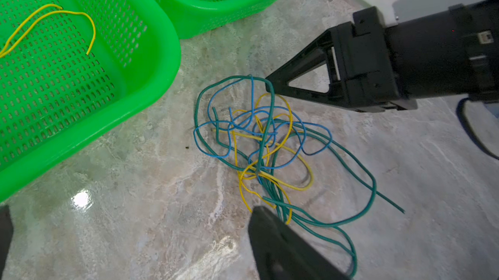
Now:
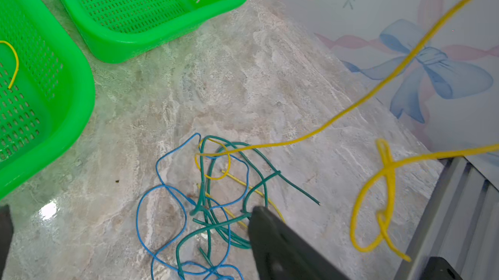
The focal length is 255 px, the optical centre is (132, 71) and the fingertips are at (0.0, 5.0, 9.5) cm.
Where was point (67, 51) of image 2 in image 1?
[152, 14]
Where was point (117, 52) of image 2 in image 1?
[188, 25]
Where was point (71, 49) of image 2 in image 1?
[157, 11]
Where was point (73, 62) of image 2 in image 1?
[158, 23]
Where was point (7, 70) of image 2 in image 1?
[84, 39]
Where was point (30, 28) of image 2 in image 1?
out of view
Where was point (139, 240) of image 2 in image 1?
[210, 204]
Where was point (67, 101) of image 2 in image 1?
[149, 62]
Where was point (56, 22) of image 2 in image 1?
out of view
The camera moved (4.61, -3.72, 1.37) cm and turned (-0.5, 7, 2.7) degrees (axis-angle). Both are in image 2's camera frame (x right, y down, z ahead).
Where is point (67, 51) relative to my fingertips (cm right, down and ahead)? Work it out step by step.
Match in image 1: (152, 14)
Lens distortion: small
Corrected for the turn = (152, 14) rotated by (0.5, -7, -2.7) degrees = (118, 12)
Parallax in x = 118 − 67 = 51 px
Pixels from centre = 118 − 132 = -14 px
Depth = (focal length × move right − pixels from centre × move ahead) ÷ parallax = (255 × 4.61 − (-14) × 1.37) ÷ 51 = (1175.55 − (-19.18)) ÷ 51 = 1194.73 ÷ 51 = 23.4 cm
Right of the camera ≈ -5.9 cm
Down from the camera ≈ -1.7 cm
Offset = (right, down, depth) − fingertips = (-5.9, -1.7, 23.4) − (0.0, 5.0, 9.5) = (-5.9, -6.7, 13.9) cm
Between the fingers? no
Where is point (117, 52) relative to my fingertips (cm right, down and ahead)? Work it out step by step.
Match in image 1: (188, 25)
Lens distortion: small
Corrected for the turn = (188, 25) rotated by (0.5, -7, -2.7) degrees = (154, 22)
Parallax in x = 154 − 117 = 37 px
Pixels from centre = 154 − 132 = 22 px
Depth = (focal length × move right − pixels from centre × move ahead) ÷ parallax = (255 × 4.61 − 22 × 1.37) ÷ 37 = (1175.55 − 30.14) ÷ 37 = 1145.41 ÷ 37 = 31.0 cm
Right of the camera = (x − centre x) × depth ÷ focal length = (117 − 132) × 31.0 ÷ 255 = -1.8 cm
Down from the camera = (y − centre y) × depth ÷ focal length = (52 − 71) × 31.0 ÷ 255 = -2.3 cm
Offset = (right, down, depth) − fingertips = (-1.8, -2.3, 31.0) − (0.0, 5.0, 9.5) = (-1.8, -7.3, 21.5) cm
Between the fingers? no
